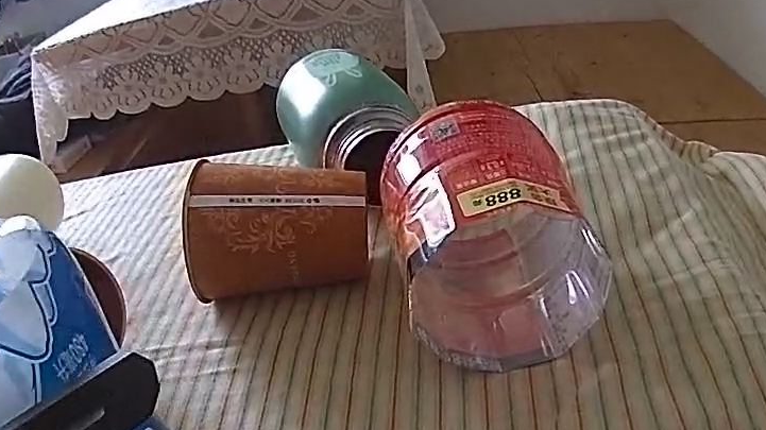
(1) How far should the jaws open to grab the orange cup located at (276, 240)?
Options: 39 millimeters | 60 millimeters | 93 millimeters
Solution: 60 millimeters
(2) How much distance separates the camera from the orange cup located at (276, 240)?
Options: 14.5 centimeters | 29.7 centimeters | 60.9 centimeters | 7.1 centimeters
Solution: 29.7 centimeters
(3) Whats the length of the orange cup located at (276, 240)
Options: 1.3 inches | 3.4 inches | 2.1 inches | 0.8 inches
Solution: 3.4 inches
